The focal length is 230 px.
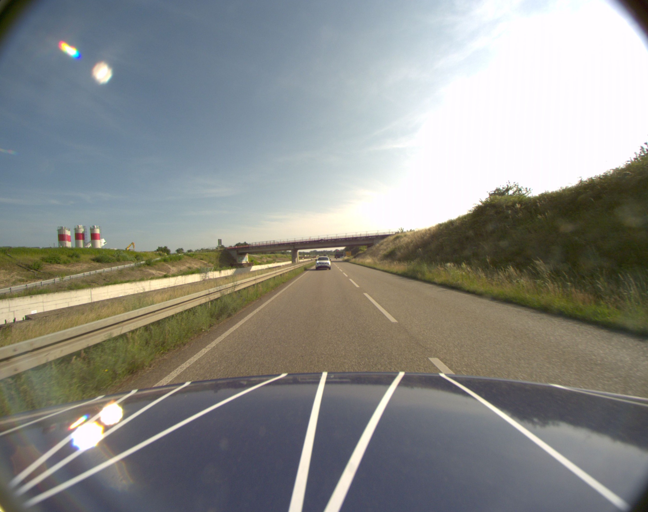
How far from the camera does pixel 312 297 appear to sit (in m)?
9.29

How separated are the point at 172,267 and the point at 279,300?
227 ft

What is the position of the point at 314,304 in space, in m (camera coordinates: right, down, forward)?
(-0.36, 1.60, 7.99)

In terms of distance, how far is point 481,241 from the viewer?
57.5 ft

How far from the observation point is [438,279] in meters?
12.2

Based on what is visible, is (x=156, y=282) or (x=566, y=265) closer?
(x=566, y=265)

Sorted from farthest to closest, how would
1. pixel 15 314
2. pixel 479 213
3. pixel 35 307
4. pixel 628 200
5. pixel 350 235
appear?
pixel 350 235 → pixel 35 307 → pixel 15 314 → pixel 479 213 → pixel 628 200

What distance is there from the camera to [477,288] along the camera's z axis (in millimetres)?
9050

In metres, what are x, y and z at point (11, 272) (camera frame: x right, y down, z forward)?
(-50.76, 2.22, 36.76)

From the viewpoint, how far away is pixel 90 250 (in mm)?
55552

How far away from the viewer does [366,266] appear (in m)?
32.6

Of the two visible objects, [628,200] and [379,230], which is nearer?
[628,200]

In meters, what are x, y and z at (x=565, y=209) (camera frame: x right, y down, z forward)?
(13.93, -2.87, 13.21)

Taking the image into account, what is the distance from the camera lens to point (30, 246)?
44931mm

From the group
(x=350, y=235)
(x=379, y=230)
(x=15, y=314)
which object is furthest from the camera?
(x=350, y=235)

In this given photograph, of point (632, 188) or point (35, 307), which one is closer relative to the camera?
point (632, 188)

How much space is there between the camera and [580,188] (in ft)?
42.4

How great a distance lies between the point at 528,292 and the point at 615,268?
13.4 ft

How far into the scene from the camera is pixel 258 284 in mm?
10280

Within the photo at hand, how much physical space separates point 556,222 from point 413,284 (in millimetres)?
8666

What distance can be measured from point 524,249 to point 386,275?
8942mm

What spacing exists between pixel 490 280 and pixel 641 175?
319 inches

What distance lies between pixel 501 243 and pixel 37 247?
76252 millimetres
